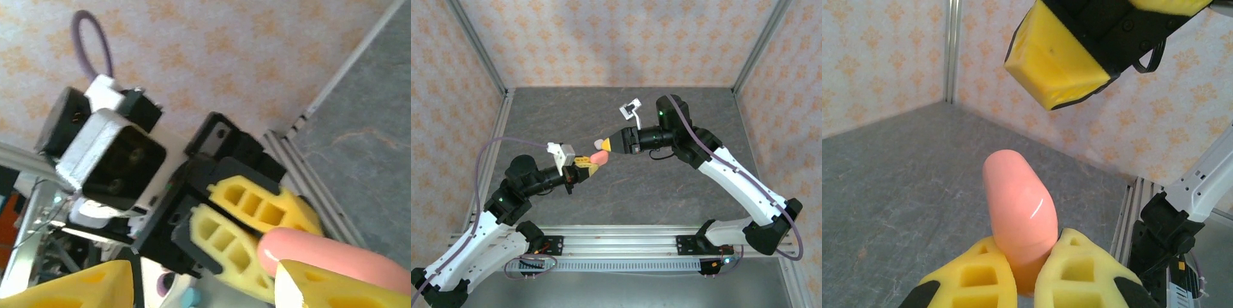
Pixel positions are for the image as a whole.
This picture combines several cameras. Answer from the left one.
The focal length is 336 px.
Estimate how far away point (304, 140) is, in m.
0.663
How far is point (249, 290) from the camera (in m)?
0.150
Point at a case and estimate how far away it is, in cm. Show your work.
Location: (336, 262)
Endpoints: (257, 249), (406, 271)
Size in the image = sqrt((406 - 257)^2 + (271 - 249)^2) = 151 px
Physical size: about 5.5 cm
Depth = focal length * physical size / size in the image = 336 * 5.5 / 151 = 12.2 cm
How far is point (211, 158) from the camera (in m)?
0.193
